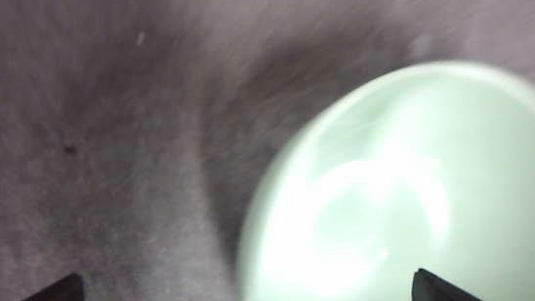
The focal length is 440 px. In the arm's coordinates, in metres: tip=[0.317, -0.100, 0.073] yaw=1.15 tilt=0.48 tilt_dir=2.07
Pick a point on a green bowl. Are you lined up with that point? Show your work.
Green bowl: pixel (426, 171)
Going straight down, the gripper lands at: (211, 254)
Offset right in the image ≈ 0.092 m
Offset up in the image ≈ 0.032 m
Image right, in the arm's axes = (cos(yaw), sin(yaw)) = (cos(1.15), sin(1.15)) = (0.408, 0.913)
Image up, in the arm's axes = (-sin(yaw), cos(yaw)) = (-0.913, 0.408)
Move = offset right × image right + offset up × image up = 0.092 × (0.408, 0.913) + 0.032 × (-0.913, 0.408) = (0.008, 0.097) m
Goal = tip + move = (0.317, -0.100) + (0.008, 0.097) = (0.325, -0.003) m
Distance to move = √(0.008² + 0.097²) = 0.097 m
Lined up (within 0.02 m)? 0.097 ≥ 0.02, so no
